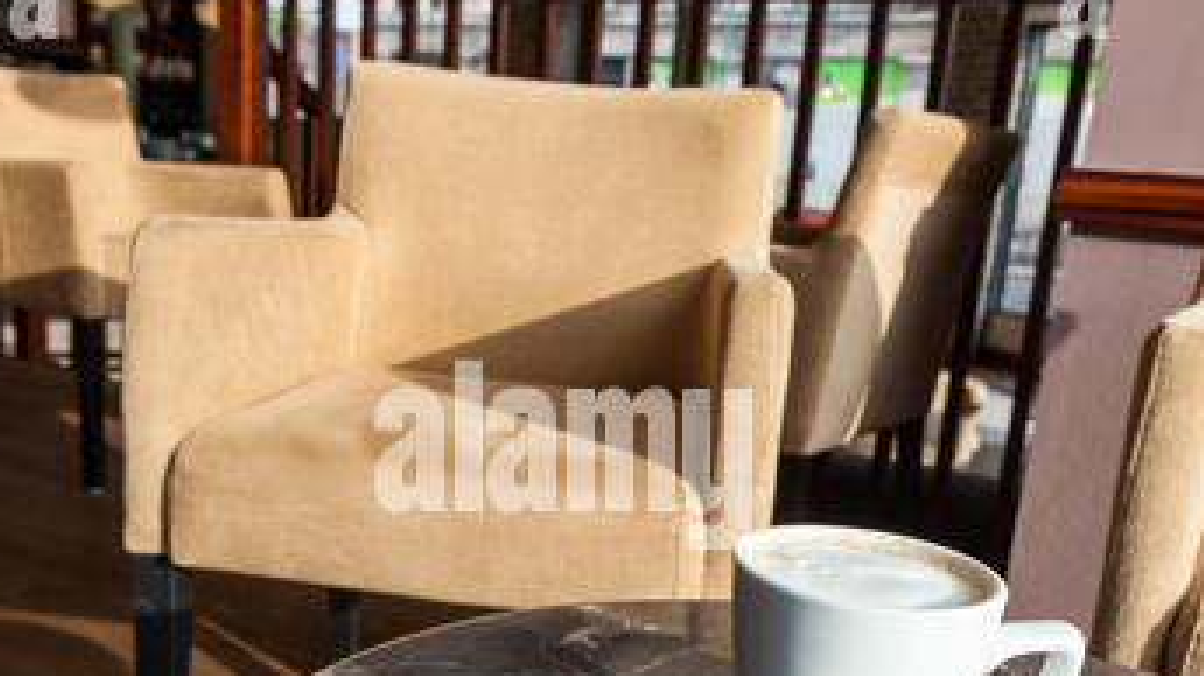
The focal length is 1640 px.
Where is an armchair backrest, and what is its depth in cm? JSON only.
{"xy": [544, 204], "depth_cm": 182.6}
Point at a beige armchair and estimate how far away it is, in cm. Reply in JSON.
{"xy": [439, 288], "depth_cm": 184.8}
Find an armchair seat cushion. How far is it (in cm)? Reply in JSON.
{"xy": [421, 551], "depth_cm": 149.9}
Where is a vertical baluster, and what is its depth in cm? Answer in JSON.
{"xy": [974, 288], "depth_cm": 253.1}
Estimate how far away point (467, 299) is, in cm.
184.4
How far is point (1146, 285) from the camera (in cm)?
195.1
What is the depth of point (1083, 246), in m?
1.98
